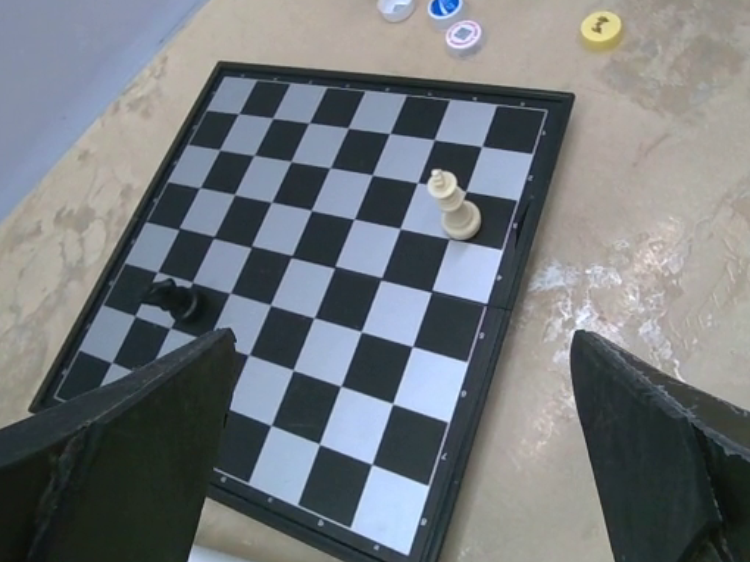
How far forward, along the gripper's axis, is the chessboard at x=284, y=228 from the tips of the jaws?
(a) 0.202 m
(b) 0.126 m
(a) 0.202 m
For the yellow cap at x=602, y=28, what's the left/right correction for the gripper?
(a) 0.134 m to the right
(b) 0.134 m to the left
(a) 0.134 m to the right
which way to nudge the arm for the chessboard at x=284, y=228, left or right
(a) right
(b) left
(b) left
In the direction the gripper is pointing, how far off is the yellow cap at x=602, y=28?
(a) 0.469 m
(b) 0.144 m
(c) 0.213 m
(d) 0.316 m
(d) 0.316 m
